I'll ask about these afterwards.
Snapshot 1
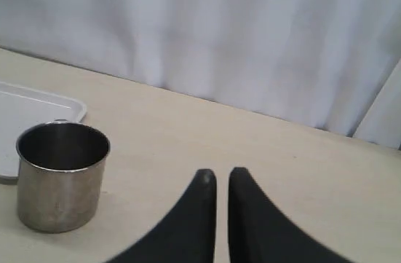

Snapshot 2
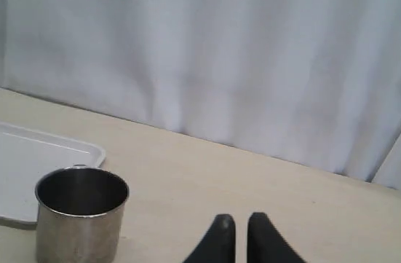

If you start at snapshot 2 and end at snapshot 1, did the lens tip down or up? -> down
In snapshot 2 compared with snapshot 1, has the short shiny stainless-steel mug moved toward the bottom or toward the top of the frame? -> toward the bottom
